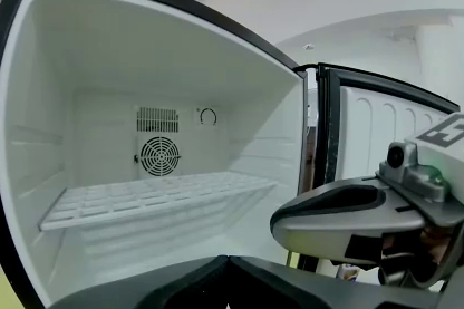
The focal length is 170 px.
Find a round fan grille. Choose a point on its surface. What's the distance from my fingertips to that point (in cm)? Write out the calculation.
Where the fingertips would meet: at (239, 250), depth ≈ 11.0 cm
Round fan grille: at (161, 156), depth ≈ 33.3 cm
Forward = object depth − fingertip depth = 33.3 − 11.0 = 22.3 cm
Right of the fingertips ≈ -14.6 cm
Down from the fingertips ≈ -8.8 cm
Distance = √(forward² + right² + down²) = √(22.3² + (-14.6)² + (-8.8)²) = 28.1 cm
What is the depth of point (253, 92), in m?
0.329
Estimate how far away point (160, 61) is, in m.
0.202
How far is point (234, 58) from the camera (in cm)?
20.6
